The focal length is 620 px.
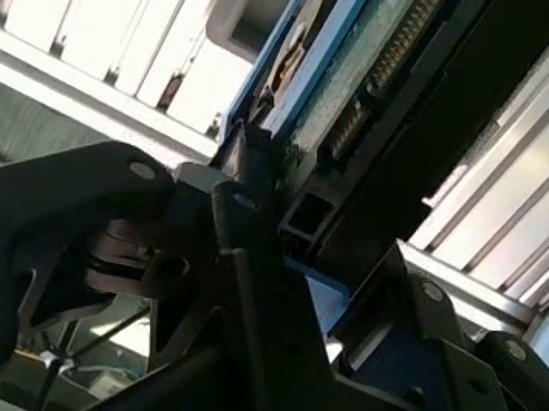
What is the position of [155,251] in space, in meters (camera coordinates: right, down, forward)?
(-0.022, 0.008, 0.111)

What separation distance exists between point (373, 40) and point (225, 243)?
0.165 feet

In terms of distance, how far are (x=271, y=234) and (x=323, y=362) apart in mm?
32

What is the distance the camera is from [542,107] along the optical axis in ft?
1.445

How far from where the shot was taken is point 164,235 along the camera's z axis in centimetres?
11.1

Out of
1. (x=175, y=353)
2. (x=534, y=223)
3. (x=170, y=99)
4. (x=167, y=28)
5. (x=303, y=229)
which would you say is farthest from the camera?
(x=534, y=223)

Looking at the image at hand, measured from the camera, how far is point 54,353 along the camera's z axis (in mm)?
1201

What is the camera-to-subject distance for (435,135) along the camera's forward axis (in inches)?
4.49

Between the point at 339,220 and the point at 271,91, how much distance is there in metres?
0.076

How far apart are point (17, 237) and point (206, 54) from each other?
35.6 cm

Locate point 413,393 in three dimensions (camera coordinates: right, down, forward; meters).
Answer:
(0.023, 0.031, 0.102)

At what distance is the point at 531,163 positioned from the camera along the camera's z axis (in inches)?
18.23

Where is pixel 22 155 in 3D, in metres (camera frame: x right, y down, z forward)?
(-0.568, -0.113, 1.376)

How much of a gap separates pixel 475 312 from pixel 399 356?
452 millimetres

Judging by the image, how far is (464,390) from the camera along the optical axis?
0.304 feet

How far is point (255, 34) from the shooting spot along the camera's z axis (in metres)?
0.390

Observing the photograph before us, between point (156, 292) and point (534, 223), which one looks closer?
point (156, 292)

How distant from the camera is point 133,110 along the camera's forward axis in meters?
0.440

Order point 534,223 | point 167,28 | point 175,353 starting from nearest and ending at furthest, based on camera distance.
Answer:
point 175,353
point 167,28
point 534,223

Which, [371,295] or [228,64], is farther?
[228,64]

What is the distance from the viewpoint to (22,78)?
0.426m

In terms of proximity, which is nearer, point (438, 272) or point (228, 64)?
point (228, 64)

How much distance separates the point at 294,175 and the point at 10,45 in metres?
0.357
